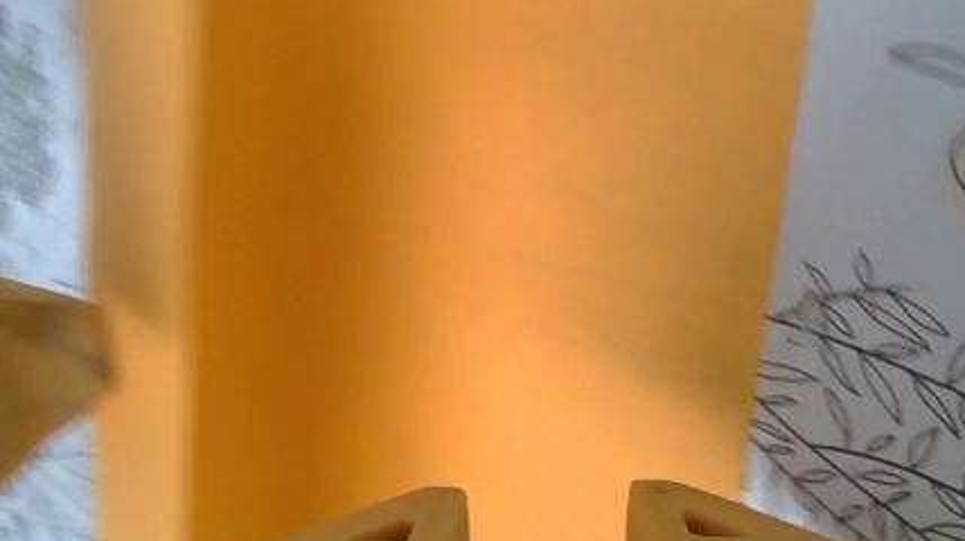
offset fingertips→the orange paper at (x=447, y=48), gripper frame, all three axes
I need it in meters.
left: 0.014 m, up: 0.035 m and forward: 0.057 m

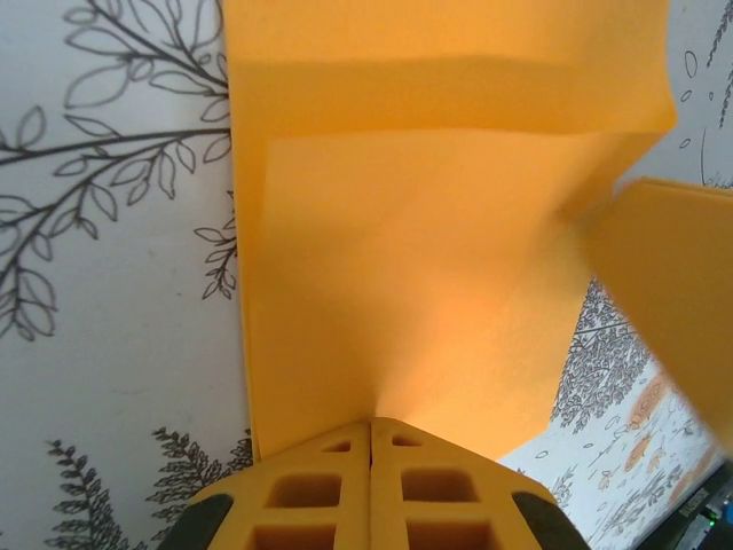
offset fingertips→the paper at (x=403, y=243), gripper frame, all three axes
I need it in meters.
right: 0.005 m, up: 0.043 m and forward: 0.004 m

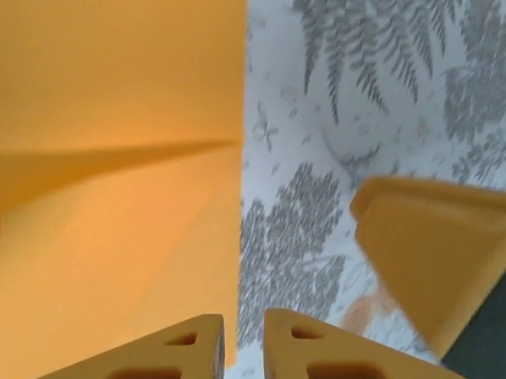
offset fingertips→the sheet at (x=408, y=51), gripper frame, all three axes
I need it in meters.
right: 0.088 m, up: 0.012 m and forward: 0.185 m

